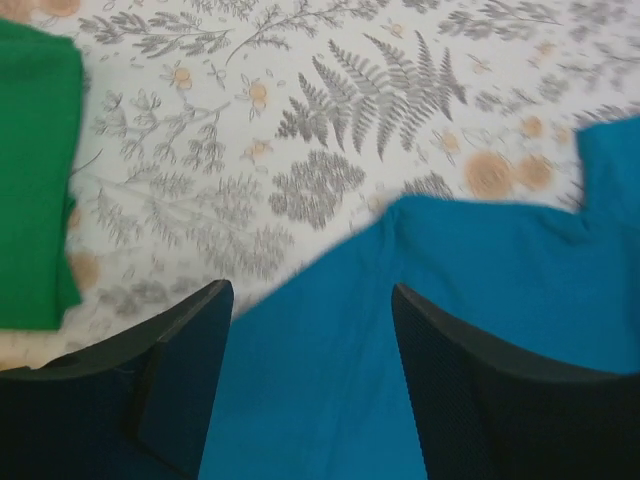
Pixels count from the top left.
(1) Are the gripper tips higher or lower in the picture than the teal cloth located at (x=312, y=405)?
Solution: Higher
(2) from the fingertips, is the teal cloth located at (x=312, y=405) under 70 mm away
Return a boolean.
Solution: False
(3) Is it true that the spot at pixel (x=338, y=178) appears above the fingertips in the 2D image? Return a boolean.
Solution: True
